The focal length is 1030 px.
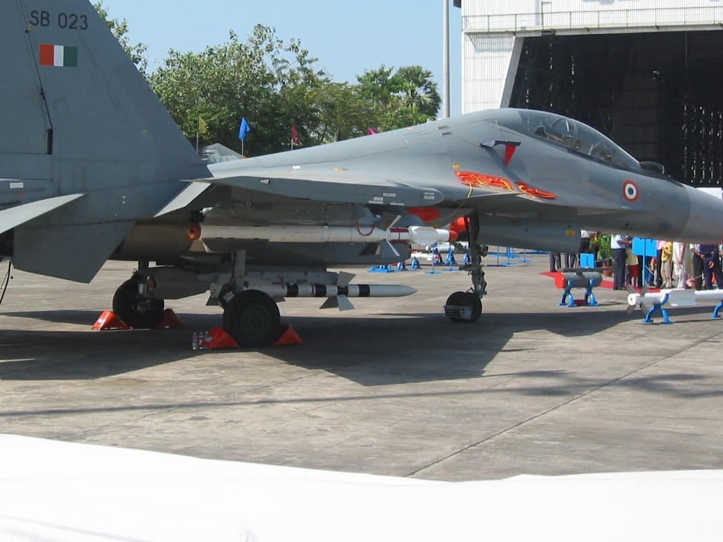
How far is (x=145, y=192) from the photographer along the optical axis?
11.5 meters

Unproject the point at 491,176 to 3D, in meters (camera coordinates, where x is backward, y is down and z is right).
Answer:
(-13.95, -1.28, 1.75)

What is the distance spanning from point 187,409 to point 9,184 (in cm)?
382

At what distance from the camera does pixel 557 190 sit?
1437cm

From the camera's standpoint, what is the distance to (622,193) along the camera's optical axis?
15.0m

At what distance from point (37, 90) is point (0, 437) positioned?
665 cm

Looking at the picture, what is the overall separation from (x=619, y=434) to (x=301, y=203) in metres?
5.09

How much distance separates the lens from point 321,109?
5016 cm

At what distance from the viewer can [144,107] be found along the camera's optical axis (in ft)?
37.9

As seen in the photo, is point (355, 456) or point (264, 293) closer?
point (355, 456)

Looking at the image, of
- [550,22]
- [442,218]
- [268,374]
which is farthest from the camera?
[550,22]

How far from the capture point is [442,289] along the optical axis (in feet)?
70.6

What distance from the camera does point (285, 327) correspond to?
42.3 feet

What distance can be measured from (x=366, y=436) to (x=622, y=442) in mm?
1881

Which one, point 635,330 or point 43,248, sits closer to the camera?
point 43,248

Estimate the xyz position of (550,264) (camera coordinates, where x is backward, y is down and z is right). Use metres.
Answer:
(-26.00, -0.17, 4.72)

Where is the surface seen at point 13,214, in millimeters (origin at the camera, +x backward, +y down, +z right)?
(-10316, -570, -3543)

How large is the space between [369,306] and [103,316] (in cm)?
525

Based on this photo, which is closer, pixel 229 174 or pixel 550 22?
pixel 229 174

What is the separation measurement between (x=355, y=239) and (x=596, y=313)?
19.6 ft

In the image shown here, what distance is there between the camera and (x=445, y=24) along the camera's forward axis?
113 feet

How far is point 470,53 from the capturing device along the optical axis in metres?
38.4

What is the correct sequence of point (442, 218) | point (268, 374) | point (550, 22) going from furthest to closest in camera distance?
point (550, 22)
point (442, 218)
point (268, 374)
